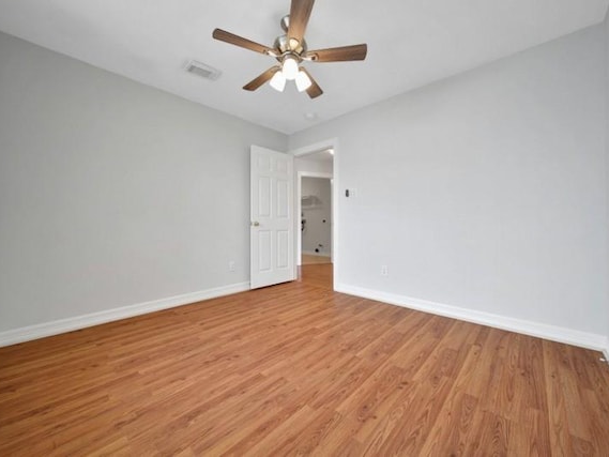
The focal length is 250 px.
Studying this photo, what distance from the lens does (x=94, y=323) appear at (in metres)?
2.22

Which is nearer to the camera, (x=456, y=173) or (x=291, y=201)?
(x=456, y=173)

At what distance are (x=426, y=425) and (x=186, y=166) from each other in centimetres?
310

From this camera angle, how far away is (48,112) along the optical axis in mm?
2009

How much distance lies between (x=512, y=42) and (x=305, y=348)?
2.96 metres

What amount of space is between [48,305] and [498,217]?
399cm

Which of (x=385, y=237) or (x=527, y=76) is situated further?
(x=385, y=237)

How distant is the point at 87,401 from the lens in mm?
1270

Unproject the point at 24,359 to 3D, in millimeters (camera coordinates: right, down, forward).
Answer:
(-1955, 907, 1641)

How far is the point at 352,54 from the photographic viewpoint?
5.75ft

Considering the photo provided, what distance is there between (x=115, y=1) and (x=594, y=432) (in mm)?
3603

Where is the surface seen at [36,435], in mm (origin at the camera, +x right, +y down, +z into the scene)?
(-1195, 920, 1054)

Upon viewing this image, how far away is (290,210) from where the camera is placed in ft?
13.2

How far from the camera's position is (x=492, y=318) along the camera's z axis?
7.67 feet

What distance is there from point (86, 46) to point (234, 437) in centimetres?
304

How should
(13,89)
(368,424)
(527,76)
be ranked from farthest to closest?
1. (527,76)
2. (13,89)
3. (368,424)

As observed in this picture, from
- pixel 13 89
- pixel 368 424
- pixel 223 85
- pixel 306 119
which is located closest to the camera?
pixel 368 424

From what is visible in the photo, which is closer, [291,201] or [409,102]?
[409,102]

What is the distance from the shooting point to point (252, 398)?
52.2 inches

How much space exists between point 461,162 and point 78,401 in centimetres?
339

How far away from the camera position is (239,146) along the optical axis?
346cm

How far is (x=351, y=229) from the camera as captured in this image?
3.33 m

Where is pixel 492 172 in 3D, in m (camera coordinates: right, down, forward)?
(1.71, -0.51, 2.34)
